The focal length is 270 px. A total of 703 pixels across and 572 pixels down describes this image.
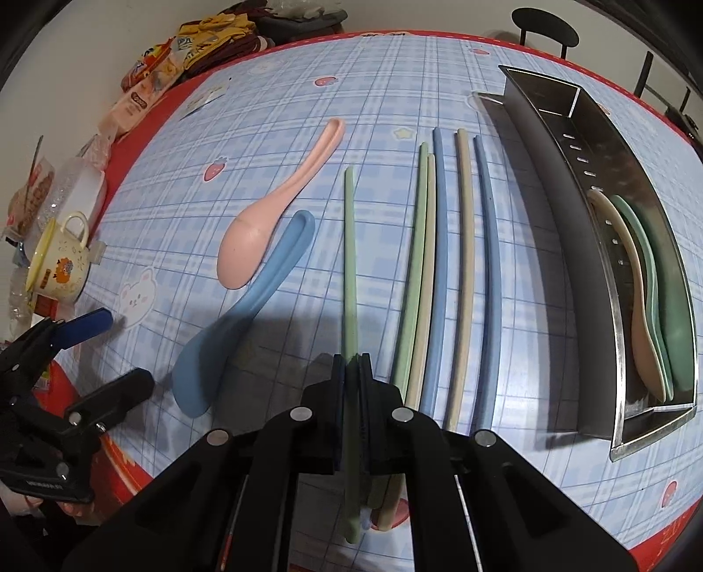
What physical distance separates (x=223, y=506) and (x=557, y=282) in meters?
0.179

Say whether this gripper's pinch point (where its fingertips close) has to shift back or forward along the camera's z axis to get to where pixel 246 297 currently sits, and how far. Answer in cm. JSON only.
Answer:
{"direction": "forward", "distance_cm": 2.2}

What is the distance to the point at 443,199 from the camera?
15.2 centimetres

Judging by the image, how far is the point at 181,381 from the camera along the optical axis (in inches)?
5.19

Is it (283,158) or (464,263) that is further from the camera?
(283,158)

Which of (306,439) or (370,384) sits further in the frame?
(370,384)

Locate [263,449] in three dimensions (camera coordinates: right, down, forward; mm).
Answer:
(-24, 43, 62)

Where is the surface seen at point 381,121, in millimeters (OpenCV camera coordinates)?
(26, -141, 191)

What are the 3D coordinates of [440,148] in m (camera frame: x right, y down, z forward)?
(0.065, -0.103, 0.167)

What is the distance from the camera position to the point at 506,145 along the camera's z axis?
160 millimetres

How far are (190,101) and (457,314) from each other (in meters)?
0.525

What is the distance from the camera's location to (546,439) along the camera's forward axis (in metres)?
0.096

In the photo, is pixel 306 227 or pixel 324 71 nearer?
pixel 306 227

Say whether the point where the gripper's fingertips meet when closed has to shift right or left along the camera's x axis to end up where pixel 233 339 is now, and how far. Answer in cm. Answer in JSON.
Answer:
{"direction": "left", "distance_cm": 6.8}

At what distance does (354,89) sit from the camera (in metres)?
0.218

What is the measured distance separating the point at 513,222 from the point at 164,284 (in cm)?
25.3

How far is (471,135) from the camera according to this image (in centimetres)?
16.9

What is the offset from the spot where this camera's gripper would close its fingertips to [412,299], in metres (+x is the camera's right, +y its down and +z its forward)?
(0.031, -0.033, 0.006)

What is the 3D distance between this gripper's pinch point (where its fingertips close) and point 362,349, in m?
0.011

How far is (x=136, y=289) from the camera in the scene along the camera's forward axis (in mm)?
187

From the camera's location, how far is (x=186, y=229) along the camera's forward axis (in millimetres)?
194

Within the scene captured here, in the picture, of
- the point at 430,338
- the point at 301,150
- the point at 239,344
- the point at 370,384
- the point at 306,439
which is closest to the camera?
the point at 306,439

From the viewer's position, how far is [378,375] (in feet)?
0.419

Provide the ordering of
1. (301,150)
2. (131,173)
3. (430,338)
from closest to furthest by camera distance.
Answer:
(430,338), (301,150), (131,173)

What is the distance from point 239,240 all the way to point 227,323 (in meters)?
0.050

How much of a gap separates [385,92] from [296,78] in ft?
0.441

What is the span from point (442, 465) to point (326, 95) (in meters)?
0.300
